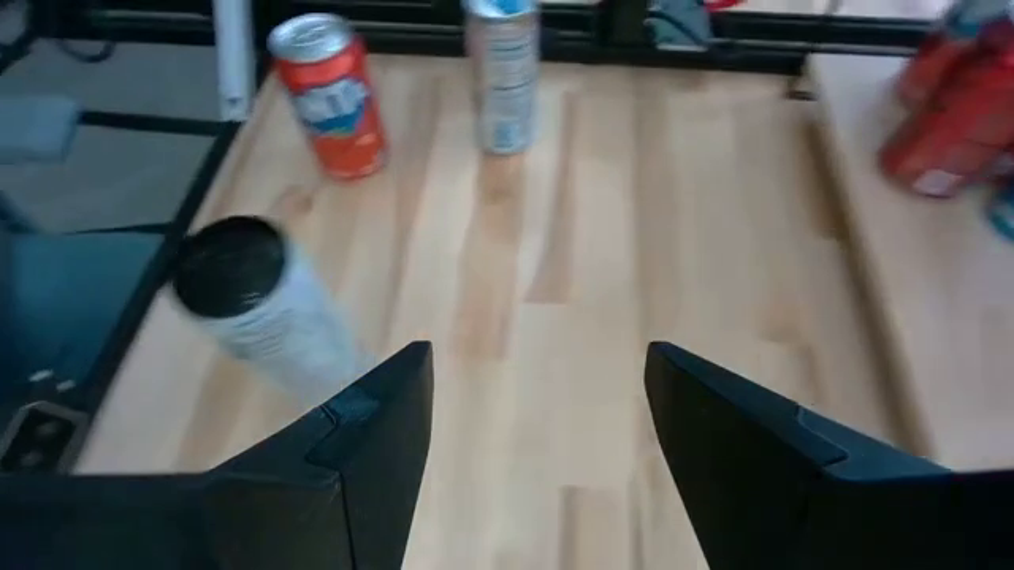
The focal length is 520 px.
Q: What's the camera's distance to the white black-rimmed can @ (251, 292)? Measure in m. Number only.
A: 0.221
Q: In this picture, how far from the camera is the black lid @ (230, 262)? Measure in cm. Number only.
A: 22.7
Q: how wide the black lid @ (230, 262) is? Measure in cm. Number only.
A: 4.9
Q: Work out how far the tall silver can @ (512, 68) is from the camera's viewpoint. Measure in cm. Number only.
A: 38.5
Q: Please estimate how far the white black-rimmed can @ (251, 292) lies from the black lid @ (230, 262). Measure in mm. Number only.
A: 19
